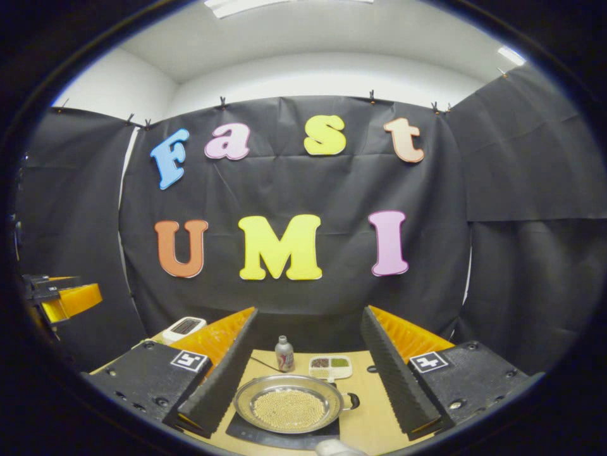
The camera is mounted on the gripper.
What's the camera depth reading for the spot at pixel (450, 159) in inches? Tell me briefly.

28in or so.

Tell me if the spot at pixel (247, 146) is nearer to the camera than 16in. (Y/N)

N

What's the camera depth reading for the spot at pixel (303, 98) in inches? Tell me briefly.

The depth is 35in.

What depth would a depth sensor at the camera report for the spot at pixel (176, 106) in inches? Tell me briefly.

That's 41in.

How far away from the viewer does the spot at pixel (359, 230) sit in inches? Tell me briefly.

31in, roughly.

